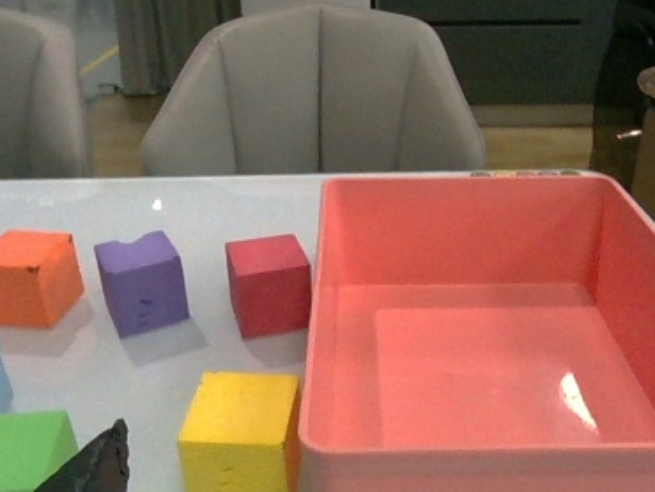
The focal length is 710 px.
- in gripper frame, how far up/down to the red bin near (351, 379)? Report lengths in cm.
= down 26
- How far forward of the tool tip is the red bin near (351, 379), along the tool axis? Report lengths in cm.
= 35
